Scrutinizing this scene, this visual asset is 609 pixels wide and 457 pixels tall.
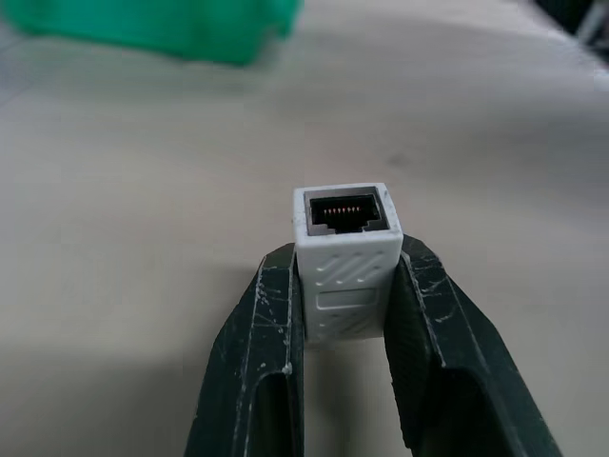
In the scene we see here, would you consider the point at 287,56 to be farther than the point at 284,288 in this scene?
Yes

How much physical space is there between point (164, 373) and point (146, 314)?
0.061ft

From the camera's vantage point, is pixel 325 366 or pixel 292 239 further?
pixel 292 239

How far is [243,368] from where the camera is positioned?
0.188ft

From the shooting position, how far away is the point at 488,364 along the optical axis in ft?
0.188

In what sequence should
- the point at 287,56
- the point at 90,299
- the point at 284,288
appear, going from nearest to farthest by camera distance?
the point at 284,288 → the point at 90,299 → the point at 287,56

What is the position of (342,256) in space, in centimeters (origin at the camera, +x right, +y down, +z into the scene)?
(0.7, 0.5, 7.4)

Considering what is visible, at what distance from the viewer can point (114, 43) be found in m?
0.209

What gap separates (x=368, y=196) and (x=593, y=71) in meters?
0.295

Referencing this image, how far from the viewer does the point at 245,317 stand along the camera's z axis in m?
0.065

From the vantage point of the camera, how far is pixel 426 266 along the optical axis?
7.4cm

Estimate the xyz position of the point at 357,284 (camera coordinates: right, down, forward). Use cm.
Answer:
(1.1, 1.1, 7.8)

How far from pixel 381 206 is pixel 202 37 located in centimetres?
17.0

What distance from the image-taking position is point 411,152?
16.7 centimetres

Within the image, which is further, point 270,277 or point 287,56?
point 287,56

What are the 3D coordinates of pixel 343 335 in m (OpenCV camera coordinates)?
(0.009, 0.025, 0.088)

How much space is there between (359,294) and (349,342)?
17 mm

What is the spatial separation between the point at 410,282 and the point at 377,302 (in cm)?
1.3

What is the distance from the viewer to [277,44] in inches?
9.44

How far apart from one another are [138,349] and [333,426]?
5.1 cm

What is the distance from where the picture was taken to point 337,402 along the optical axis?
0.274 feet

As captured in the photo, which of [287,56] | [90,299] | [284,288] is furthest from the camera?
[287,56]

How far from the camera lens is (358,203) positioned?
0.270ft
